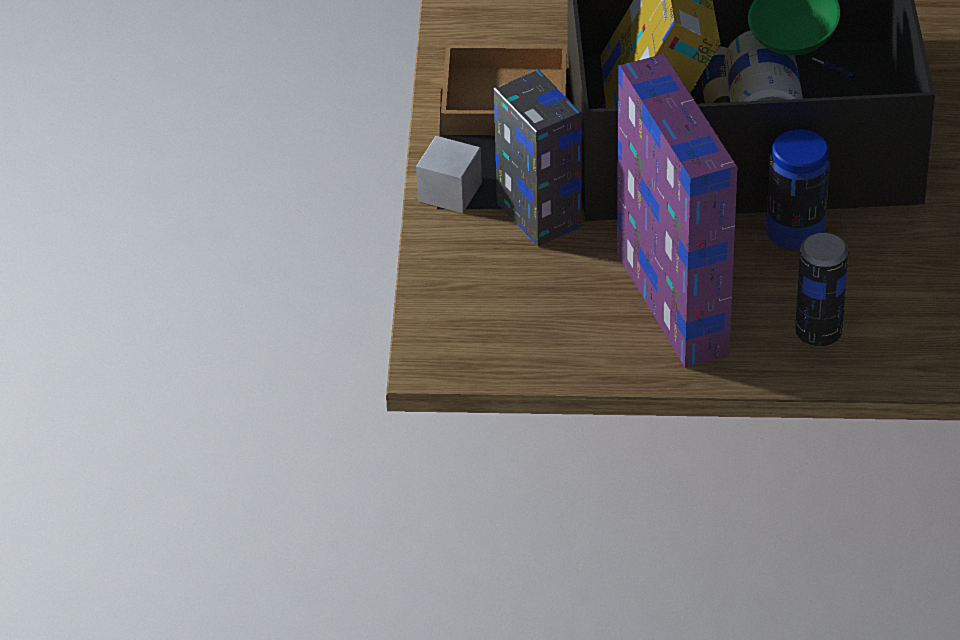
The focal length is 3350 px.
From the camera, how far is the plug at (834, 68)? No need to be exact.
About 4.1m

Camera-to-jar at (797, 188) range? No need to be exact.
About 3.8m

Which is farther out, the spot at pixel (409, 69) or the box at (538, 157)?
The spot at pixel (409, 69)

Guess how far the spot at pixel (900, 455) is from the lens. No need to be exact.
About 4.6m

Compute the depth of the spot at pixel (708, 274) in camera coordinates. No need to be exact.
About 3.7m

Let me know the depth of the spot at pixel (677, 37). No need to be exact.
About 3.8m

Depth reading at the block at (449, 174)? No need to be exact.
About 3.9m

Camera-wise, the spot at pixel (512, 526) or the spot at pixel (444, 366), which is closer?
The spot at pixel (444, 366)

